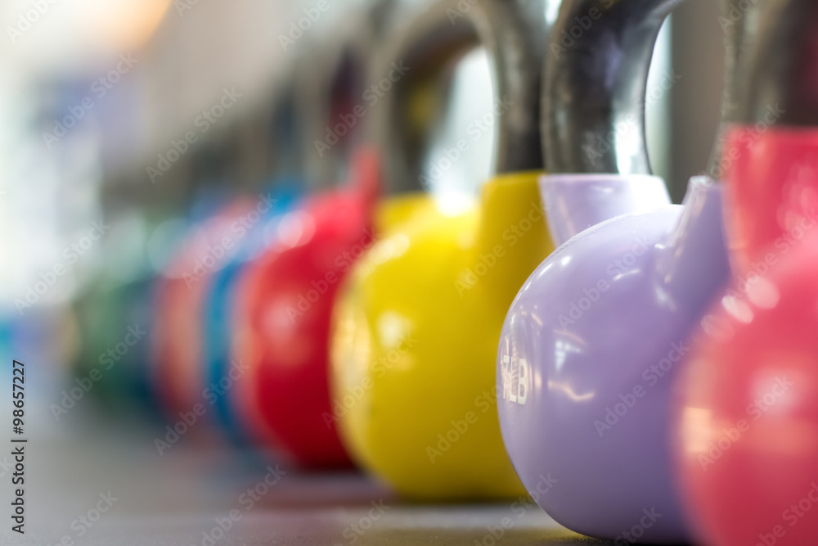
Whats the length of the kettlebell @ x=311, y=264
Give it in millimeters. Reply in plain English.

220 millimeters, roughly.

